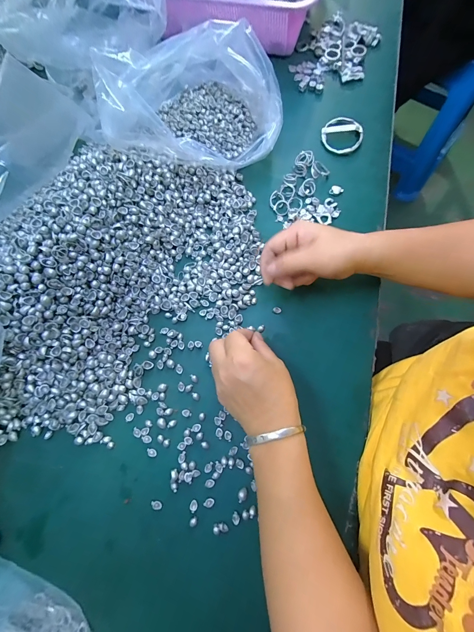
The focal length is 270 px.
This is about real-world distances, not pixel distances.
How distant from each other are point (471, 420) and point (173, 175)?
1.336 ft

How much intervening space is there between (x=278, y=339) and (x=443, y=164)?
125.0 cm

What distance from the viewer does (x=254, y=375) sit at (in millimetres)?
248

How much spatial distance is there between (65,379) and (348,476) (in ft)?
1.08

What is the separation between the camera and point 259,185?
398 mm

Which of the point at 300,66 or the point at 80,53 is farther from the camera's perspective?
the point at 300,66

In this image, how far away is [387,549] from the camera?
18.7 centimetres

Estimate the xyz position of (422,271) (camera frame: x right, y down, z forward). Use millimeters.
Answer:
(201, -48, 295)

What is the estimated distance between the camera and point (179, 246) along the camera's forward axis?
0.37 m

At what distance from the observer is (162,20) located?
40.2cm

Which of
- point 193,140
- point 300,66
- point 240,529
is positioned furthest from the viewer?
point 300,66

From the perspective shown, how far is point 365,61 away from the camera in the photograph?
0.44 metres

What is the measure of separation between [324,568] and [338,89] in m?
0.60

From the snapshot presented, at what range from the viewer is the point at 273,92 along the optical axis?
0.37 metres

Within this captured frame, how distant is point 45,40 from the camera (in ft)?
1.24

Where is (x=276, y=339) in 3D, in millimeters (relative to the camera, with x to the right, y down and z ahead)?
(48, 28, 333)

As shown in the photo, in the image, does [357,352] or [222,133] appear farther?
[222,133]

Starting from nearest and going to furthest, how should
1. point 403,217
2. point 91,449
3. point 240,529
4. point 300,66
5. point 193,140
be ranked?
point 240,529, point 91,449, point 193,140, point 300,66, point 403,217

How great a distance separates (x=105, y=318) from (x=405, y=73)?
105.2 cm

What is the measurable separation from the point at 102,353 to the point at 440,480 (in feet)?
1.11

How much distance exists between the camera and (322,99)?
43.4cm

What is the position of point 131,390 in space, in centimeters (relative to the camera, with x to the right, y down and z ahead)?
(-12.3, 8.8, 32.1)
